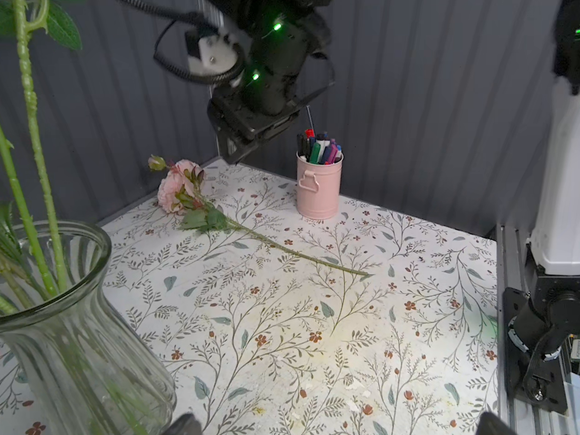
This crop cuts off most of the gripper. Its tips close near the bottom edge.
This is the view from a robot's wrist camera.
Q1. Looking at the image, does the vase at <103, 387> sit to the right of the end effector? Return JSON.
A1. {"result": false}

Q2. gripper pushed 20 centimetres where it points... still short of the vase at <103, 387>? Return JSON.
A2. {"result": false}

